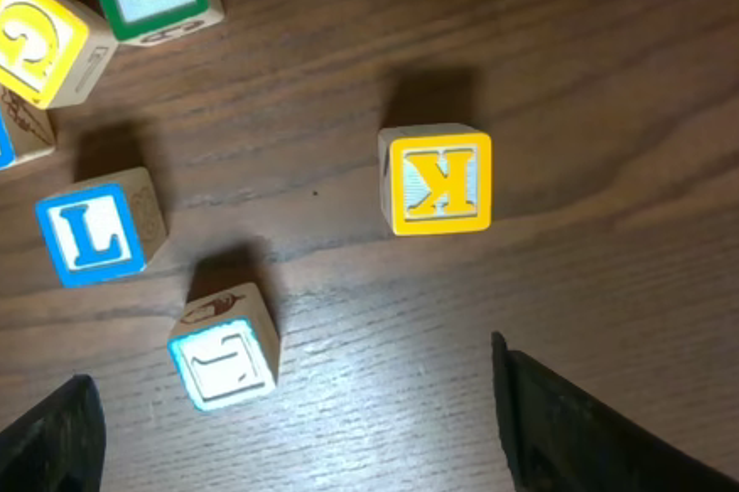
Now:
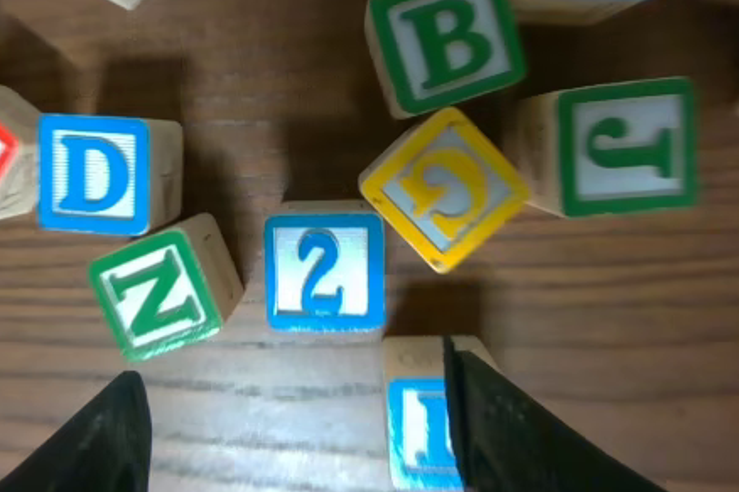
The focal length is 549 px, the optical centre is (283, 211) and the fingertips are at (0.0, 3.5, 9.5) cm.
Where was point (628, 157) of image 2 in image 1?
out of view
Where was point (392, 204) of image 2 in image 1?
out of view
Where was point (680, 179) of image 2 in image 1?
out of view
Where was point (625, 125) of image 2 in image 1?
out of view
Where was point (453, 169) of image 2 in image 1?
[25, 21]
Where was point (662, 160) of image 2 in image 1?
out of view
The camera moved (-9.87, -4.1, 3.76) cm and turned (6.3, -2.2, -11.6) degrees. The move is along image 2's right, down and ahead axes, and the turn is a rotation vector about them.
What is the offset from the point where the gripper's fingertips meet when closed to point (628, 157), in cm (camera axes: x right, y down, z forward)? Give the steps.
Match in image 1: out of view, so can't triangulate
Depth ≈ 12.5 cm
Right of the camera = (x - centre x) * depth / focal length = (628 - 283) * 12.5 / 549 = 7.9 cm
Down from the camera = (y - centre y) * depth / focal length = (157 - 211) * 12.5 / 549 = -1.2 cm
From the fingertips = (right, down, depth) - fingertips = (7.9, -1.2, 12.5) - (0.0, 3.5, 9.5) = (7.9, -4.7, 3.0) cm
Between the fingers? no
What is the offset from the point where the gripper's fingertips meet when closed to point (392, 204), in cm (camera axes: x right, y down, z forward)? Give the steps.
Match in image 1: out of view, so can't triangulate
Depth ≈ 13.2 cm
Right of the camera = (x - centre x) * depth / focal length = (392 - 283) * 13.2 / 549 = 2.6 cm
Down from the camera = (y - centre y) * depth / focal length = (204 - 211) * 13.2 / 549 = -0.2 cm
From the fingertips = (right, down, depth) - fingertips = (2.6, -0.2, 13.2) - (0.0, 3.5, 9.5) = (2.6, -3.7, 3.7) cm
Between the fingers? no
